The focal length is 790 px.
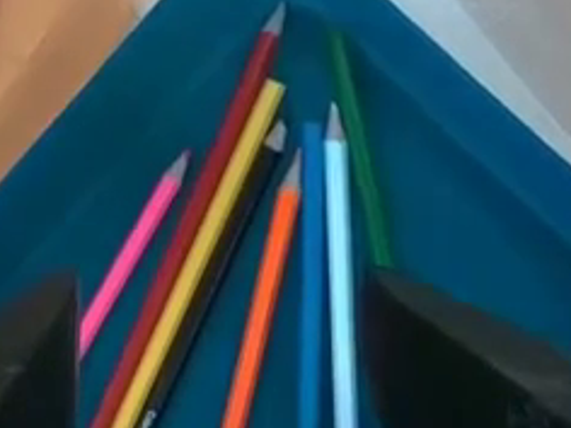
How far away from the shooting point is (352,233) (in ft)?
0.898

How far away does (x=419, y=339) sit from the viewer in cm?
9.0

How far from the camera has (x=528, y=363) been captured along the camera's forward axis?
0.081 metres

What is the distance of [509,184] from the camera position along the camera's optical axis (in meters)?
0.269

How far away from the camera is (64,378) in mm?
90

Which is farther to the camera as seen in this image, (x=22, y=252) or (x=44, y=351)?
(x=22, y=252)

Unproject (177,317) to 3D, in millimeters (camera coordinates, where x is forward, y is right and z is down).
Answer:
(278, -39, 37)

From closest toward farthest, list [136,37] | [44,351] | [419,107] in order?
[44,351] < [136,37] < [419,107]

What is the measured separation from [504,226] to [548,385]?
0.662 ft

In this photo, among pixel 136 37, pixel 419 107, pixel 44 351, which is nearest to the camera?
pixel 44 351

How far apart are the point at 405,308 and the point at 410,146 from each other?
0.601ft

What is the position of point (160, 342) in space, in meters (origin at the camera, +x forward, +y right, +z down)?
(0.279, -0.045, 0.046)

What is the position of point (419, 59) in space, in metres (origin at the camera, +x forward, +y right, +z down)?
(0.225, 0.036, -0.043)

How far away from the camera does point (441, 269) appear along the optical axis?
27.5cm

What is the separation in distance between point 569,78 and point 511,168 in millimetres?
35

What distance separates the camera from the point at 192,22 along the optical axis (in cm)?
24.4

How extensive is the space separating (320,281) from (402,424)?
0.577 ft

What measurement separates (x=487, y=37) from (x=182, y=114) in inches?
4.11

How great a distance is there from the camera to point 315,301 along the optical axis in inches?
10.74

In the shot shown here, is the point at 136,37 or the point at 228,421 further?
the point at 228,421

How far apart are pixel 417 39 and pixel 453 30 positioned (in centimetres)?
6.5

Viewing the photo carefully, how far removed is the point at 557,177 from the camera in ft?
0.712

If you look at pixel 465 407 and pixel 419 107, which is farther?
pixel 419 107
